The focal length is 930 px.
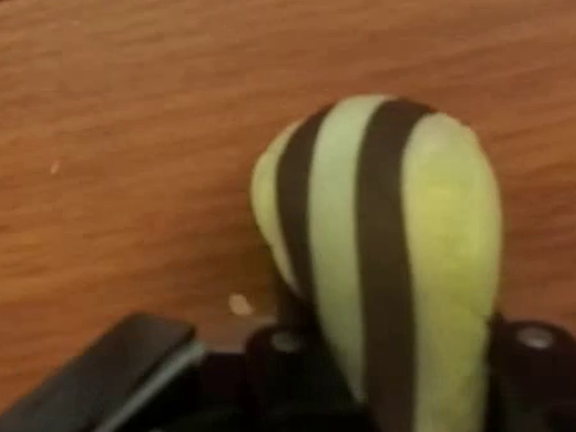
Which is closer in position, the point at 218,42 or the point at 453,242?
the point at 453,242

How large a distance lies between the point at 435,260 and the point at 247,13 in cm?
7.5

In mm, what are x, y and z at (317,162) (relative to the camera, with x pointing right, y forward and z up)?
(4, 147, 8)

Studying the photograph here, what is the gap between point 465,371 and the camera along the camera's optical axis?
0.132 m

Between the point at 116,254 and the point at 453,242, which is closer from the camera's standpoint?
the point at 453,242

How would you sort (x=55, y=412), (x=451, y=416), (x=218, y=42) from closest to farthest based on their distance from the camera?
(x=55, y=412) → (x=451, y=416) → (x=218, y=42)

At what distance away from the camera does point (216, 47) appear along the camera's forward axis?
0.191 m

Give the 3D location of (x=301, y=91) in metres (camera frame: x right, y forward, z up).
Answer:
(0.003, 0.193, 0.026)

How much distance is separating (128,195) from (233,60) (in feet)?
0.120

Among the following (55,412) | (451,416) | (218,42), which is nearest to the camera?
(55,412)

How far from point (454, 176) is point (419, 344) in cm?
2.6

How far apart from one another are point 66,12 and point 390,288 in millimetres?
95

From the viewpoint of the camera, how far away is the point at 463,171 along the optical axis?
14.4cm

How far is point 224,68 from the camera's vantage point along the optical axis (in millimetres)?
192

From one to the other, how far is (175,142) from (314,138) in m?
0.053

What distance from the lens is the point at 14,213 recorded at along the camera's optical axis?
0.199m

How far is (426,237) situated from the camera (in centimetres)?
14.0

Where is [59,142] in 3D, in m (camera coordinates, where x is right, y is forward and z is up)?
(-0.049, 0.196, 0.016)

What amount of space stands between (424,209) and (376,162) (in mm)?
10

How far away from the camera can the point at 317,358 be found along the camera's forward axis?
12.6 centimetres

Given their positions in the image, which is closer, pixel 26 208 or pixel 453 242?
pixel 453 242

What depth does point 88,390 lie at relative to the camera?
11.3 cm

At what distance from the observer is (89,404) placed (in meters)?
0.110
